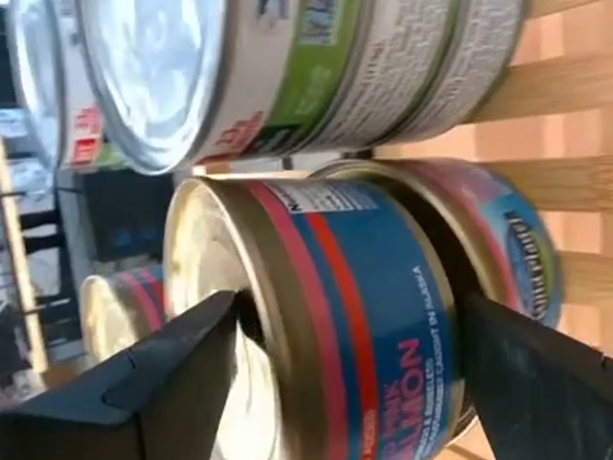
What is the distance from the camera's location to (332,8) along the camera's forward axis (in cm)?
8.9

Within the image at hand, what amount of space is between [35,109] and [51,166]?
25mm

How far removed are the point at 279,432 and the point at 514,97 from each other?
0.11 metres

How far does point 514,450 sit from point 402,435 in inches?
0.84

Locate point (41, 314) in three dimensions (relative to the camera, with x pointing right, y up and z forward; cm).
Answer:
(-147.9, -47.0, 270.5)

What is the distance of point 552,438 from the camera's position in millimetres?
71

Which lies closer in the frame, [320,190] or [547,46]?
[320,190]

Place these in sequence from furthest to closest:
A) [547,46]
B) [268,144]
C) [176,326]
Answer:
[547,46] > [268,144] > [176,326]

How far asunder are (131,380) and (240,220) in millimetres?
37

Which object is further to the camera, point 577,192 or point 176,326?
point 577,192

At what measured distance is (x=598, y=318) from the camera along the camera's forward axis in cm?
13.2

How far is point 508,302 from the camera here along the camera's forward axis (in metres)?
0.11

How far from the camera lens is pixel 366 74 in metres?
0.10

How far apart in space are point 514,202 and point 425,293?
50mm

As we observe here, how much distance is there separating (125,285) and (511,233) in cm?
15.3

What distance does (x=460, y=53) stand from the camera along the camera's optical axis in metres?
0.12

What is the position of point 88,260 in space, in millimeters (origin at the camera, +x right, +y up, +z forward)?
(-1157, -159, 2573)

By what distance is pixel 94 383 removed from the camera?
0.06 metres

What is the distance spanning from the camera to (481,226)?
116 millimetres

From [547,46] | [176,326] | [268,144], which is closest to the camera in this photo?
[176,326]

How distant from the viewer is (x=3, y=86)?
282.7 cm

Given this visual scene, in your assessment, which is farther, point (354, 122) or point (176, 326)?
point (354, 122)

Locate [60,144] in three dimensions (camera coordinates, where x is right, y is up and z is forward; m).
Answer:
(-0.089, 0.031, 0.175)
